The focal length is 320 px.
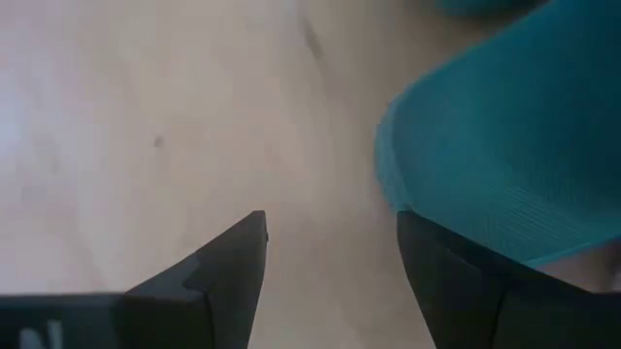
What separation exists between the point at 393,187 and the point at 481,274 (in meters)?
0.07

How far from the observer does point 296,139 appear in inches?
5.78

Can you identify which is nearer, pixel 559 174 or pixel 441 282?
pixel 441 282

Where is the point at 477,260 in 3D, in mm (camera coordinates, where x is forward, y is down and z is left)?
(70, 19, -37)

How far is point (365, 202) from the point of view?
139 millimetres

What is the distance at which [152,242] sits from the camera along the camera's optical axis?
0.475ft

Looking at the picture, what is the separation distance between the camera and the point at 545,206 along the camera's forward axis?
11.9cm

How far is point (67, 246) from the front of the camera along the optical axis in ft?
0.49

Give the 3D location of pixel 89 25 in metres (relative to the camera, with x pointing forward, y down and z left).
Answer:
(0.169, -0.079, 0.120)

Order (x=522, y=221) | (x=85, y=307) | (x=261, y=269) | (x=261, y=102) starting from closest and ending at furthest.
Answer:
(x=85, y=307) → (x=261, y=269) → (x=522, y=221) → (x=261, y=102)

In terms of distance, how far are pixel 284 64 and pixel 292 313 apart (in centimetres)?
11.5

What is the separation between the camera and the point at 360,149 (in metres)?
0.14

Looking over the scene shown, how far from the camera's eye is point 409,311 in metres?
0.13

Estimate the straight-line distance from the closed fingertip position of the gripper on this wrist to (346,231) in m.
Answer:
0.03

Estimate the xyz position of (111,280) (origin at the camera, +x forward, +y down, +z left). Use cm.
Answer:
(14.4, 4.9, 9.2)

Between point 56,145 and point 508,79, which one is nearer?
point 508,79

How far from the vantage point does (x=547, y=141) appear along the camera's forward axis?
0.12 metres

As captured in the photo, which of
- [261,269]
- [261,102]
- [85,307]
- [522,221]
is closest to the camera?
[85,307]

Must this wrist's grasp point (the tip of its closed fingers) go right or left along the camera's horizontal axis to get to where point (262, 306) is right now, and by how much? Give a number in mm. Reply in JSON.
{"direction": "left", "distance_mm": 32}

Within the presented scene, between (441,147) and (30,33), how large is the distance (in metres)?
0.22

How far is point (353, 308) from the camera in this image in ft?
0.43

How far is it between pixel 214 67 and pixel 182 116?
30 mm

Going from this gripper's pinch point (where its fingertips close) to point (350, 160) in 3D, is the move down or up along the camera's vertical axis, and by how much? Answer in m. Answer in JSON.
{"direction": "up", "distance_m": 0.024}

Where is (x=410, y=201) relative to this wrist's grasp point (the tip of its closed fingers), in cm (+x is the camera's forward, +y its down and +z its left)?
(1.6, -0.7, -2.9)

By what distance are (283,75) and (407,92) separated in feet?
0.19

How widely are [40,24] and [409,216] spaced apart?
0.21 metres
